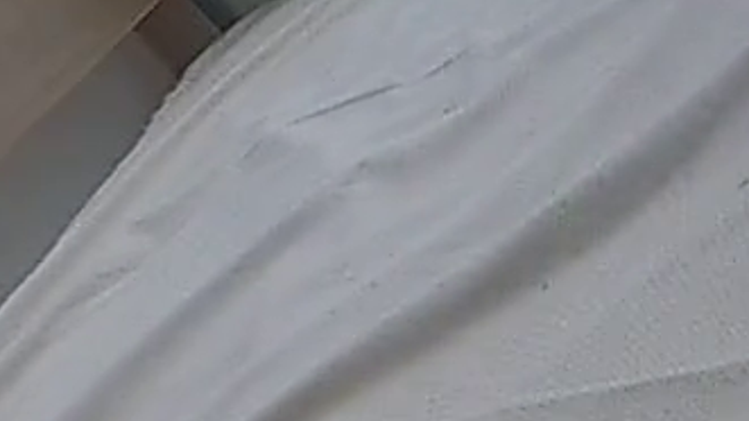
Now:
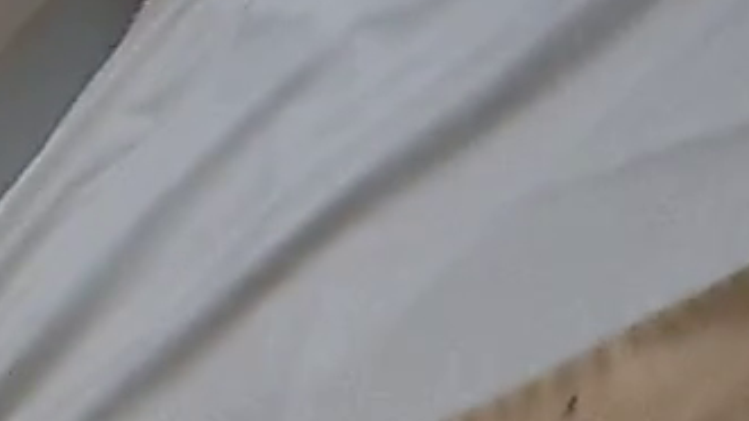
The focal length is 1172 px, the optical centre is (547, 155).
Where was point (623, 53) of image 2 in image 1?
[618, 251]
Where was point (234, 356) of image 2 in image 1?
out of view
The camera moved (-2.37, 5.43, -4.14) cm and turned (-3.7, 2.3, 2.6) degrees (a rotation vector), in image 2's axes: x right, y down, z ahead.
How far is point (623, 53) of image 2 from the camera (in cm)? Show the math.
Same point in image 1: (618, 251)
Lens distortion: small
With the camera's turn undone = (618, 251) rotated by (3.7, -2.3, -2.6) degrees = (573, 173)
Shift in y = 173 - 53 = 120 px
Pixels from centre = 173 - 155 = 18 px
Depth = (focal length × move down - pixels from centre × move ahead) / shift = (1172 × 5.43 - 18 × (-4.14)) / 120 = (6363.96 - (-74.52)) / 120 = 6438.48 / 120 = 53.7 cm
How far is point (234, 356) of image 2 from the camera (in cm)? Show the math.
Same point in image 1: out of view, so can't triangulate
Depth ≈ 54.9 cm
